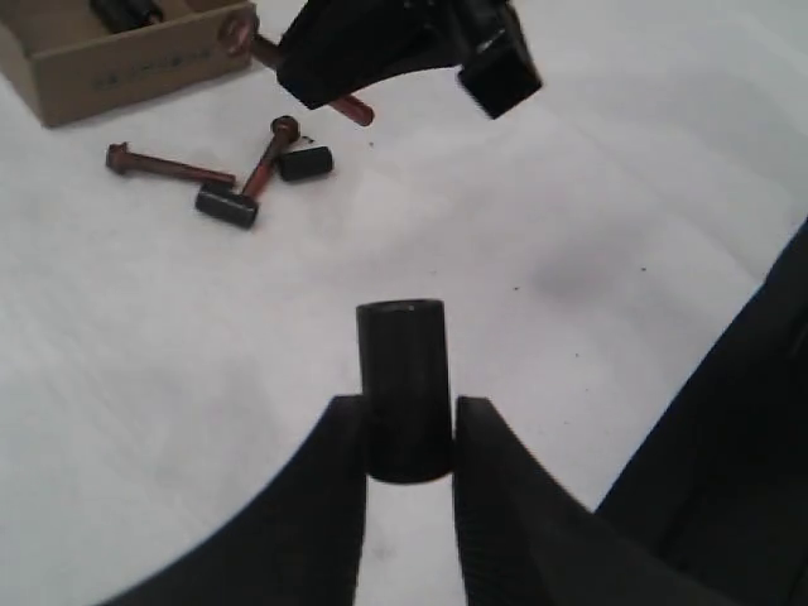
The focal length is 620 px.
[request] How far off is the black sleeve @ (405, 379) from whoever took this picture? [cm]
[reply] 11.6
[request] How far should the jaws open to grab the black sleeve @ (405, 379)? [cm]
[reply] 1.7
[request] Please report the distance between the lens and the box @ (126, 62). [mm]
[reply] 403
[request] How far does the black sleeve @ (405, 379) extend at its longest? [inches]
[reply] 1.3
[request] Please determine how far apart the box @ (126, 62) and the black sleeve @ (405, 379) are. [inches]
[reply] 14.6
